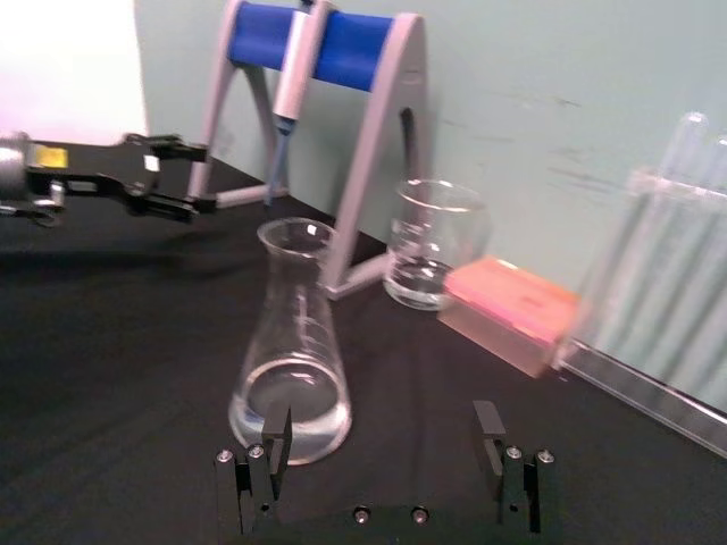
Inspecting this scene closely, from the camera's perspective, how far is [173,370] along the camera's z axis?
353 mm

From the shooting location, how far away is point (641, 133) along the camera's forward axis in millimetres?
375

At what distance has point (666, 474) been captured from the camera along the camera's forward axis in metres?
0.322

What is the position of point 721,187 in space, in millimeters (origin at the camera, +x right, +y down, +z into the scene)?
(279, -66, 343)

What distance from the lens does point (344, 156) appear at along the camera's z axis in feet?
2.076

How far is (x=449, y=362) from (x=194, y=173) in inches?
17.05

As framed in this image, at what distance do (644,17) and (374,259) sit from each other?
35.3 centimetres

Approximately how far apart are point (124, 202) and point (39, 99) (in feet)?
2.451

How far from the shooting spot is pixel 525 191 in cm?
46.0

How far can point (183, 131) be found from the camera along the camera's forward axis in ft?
3.105

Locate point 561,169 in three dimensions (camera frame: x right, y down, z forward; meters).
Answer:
(0.193, -0.099, 0.428)

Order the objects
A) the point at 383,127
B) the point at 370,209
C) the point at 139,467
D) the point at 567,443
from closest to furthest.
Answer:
the point at 139,467 → the point at 567,443 → the point at 383,127 → the point at 370,209

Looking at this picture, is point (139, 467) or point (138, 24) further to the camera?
point (138, 24)

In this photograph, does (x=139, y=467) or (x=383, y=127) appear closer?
(x=139, y=467)

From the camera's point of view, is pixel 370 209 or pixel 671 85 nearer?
pixel 671 85

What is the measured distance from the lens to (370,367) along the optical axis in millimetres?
389

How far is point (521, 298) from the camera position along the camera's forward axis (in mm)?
420

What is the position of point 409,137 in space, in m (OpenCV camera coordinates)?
(0.052, -0.144, 0.476)

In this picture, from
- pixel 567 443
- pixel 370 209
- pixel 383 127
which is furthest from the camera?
pixel 370 209

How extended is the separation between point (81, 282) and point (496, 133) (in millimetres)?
450

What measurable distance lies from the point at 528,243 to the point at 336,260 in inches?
8.03

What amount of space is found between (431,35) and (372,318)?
31.4cm

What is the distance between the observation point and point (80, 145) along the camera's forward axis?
391 millimetres
